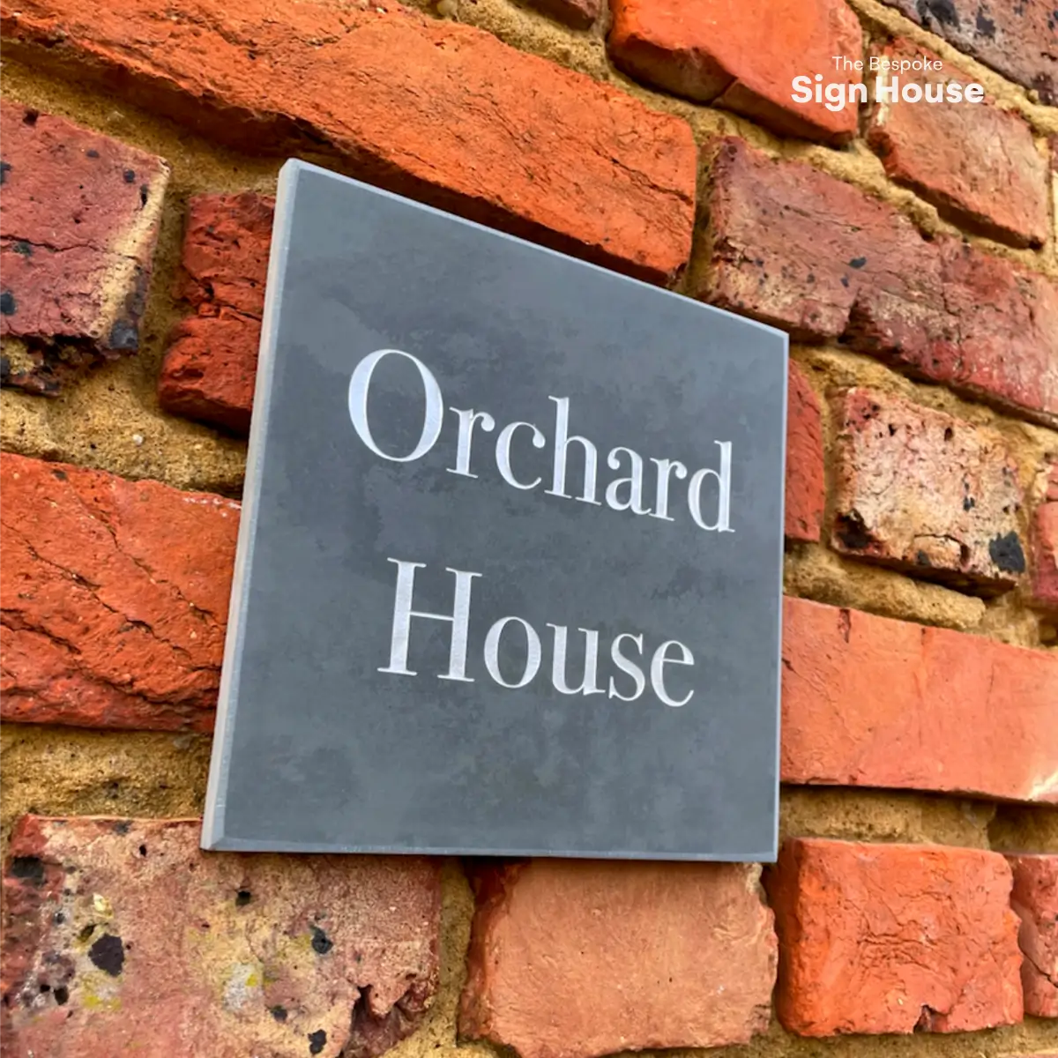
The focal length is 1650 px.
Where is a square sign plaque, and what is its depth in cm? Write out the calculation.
Location: (499, 554)
Opposite edges: (430, 210), (557, 855)
Span in the image = √((557 − 430)² + (855 − 210)²) = 657 px
Physical span ≈ 18.0 cm
Depth = focal length × physical span / span in the image = 1650 × 18.0 / 657 = 45.2 cm
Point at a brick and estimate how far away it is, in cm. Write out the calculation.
Location: (893, 937)
Opposite edges: (777, 925), (1020, 954)
Span in the image = √((1020 − 777)² + (954 − 925)²) = 245 px
Physical span ≈ 7.6 cm
Depth = focal length × physical span / span in the image = 1650 × 7.6 / 245 = 51.2 cm
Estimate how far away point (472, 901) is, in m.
0.46
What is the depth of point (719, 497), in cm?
49.7
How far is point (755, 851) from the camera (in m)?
0.48
